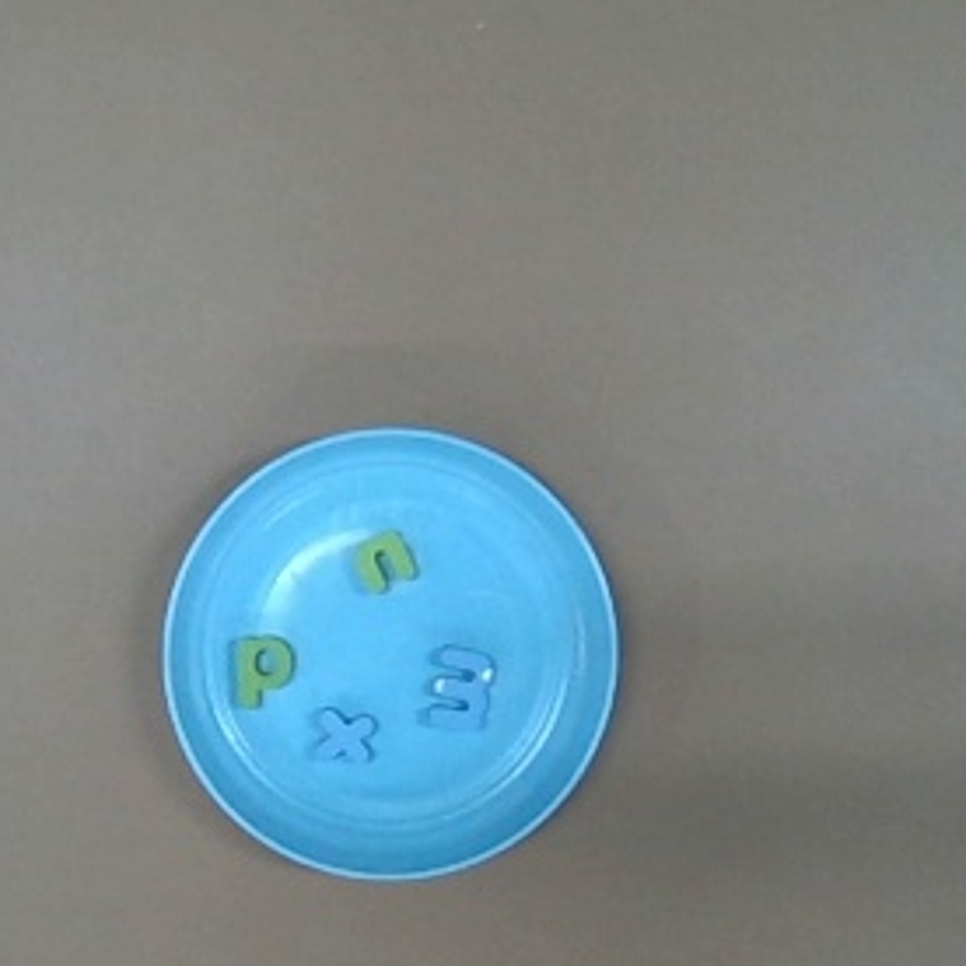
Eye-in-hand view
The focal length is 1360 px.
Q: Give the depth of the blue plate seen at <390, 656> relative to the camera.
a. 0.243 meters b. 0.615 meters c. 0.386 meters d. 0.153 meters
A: b
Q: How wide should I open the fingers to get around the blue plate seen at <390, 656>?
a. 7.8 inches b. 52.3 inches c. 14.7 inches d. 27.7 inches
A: a
